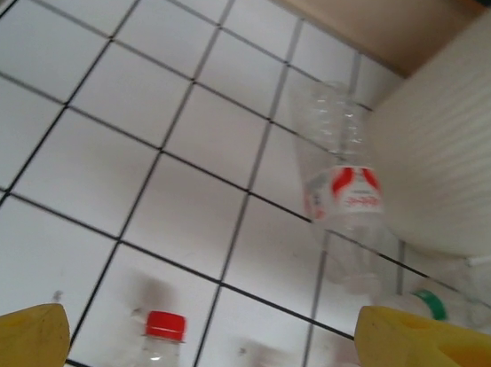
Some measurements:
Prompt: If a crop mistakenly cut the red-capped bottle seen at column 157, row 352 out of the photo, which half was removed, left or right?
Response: left

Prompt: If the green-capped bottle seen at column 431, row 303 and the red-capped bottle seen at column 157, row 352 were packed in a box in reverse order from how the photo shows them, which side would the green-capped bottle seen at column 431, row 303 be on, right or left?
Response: left

